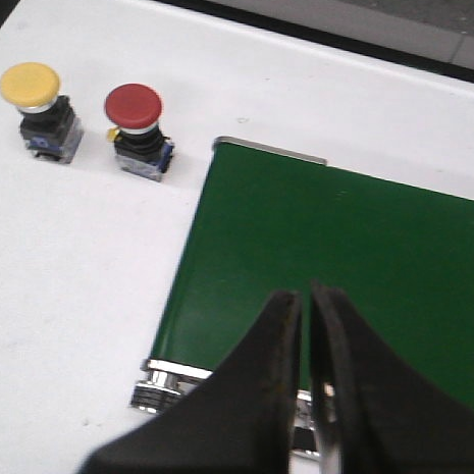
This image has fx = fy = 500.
A grasp on the red mushroom-head push button at (x=137, y=121) requires a jaw opening of about 4 centimetres.
From the viewpoint of this photo, the red mushroom-head push button at (x=137, y=121) is 34 centimetres away.
The real width of the yellow mushroom-head push button at (x=36, y=96) is roughly 4 centimetres.
The longest visible dimension of the yellow mushroom-head push button at (x=36, y=96) is 8 centimetres.
From the viewpoint of this photo, the yellow mushroom-head push button at (x=36, y=96) is 33 centimetres away.
Along the camera's viewing axis, the white worktop is 35 centimetres out.
